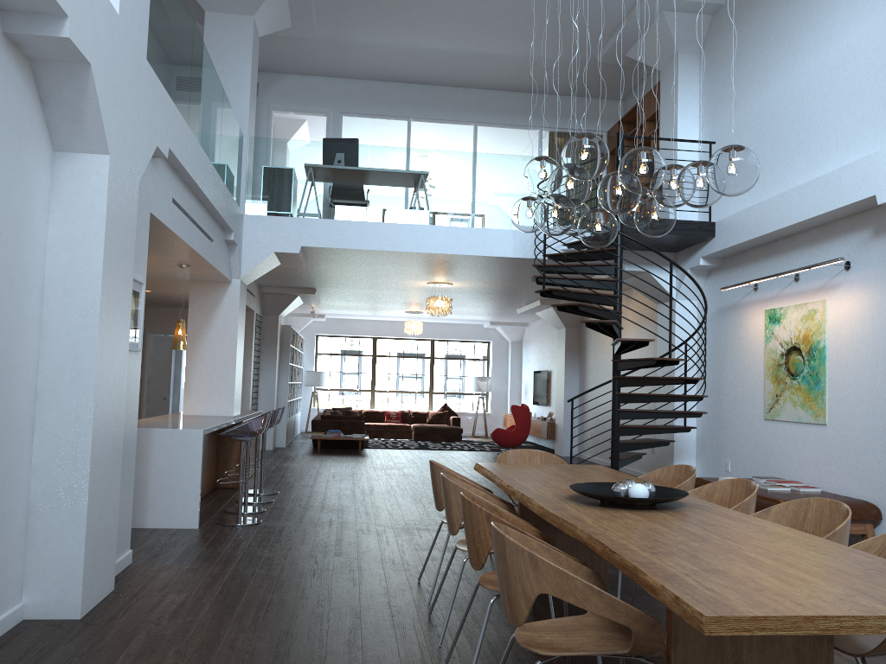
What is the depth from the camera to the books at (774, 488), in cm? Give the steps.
Edges: (759, 487), (790, 489)
Physical size across the line of sight ~ 29.1 cm
Size in pixels = sqrt((790 - 759)**2 + (489 - 487)**2) = 31 px
Focal length ~ 770 px
Depth = focal length * physical size / size in pixels = 770 * 29.1 / 31 = 722.8 cm
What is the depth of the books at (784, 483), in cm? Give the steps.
Edges: (765, 481), (803, 484)
Physical size across the line of sight ~ 36.7 cm
Size in pixels = sqrt((803 - 765)**2 + (484 - 481)**2) = 38 px
Depth = focal length * physical size / size in pixels = 770 * 36.7 / 38 = 743.7 cm
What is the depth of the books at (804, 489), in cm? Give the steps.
Edges: (790, 489), (820, 489)
Physical size across the line of sight ~ 28.1 cm
Size in pixels = 820 - 790 = 30 px
Depth = focal length * physical size / size in pixels = 770 * 28.1 / 30 = 721.2 cm
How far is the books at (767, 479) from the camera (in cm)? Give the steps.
Edges: (750, 478), (784, 478)
Physical size across the line of sight ~ 34.4 cm
Size in pixels = 784 - 750 = 34 px
Depth = focal length * physical size / size in pixels = 770 * 34.4 / 34 = 779.1 cm
